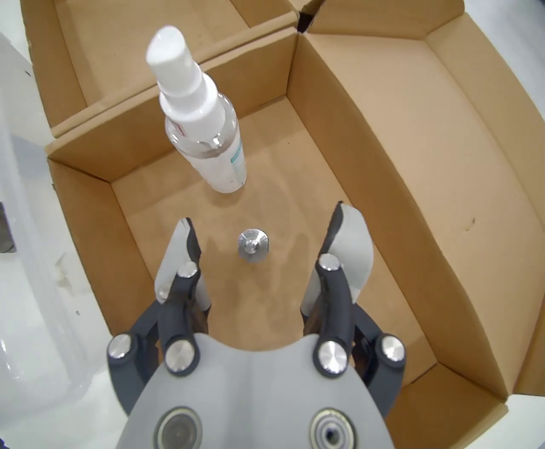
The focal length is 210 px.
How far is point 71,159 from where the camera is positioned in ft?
0.49

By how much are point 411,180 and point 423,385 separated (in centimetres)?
18.7

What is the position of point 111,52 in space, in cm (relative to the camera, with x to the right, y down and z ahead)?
(-17.8, -19.0, 21.6)

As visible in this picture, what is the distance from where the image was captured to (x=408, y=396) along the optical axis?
0.17 meters

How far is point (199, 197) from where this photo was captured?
0.648ft

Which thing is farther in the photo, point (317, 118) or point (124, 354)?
point (317, 118)

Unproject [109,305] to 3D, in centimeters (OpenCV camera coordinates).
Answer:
(-10.2, 5.8, 12.7)

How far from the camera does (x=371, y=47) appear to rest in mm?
171

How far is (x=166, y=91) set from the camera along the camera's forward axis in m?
0.08

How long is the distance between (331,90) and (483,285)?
0.18 metres

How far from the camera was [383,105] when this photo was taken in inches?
5.83

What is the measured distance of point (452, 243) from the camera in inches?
5.21

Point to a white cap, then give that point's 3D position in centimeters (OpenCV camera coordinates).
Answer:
[199,124], at (-3.1, -4.2, 9.2)

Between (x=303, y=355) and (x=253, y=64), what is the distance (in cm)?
19.1

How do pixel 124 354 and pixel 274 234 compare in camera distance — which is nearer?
pixel 124 354

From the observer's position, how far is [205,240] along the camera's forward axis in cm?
19.2

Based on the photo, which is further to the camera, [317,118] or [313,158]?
[313,158]

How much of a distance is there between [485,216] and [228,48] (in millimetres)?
247
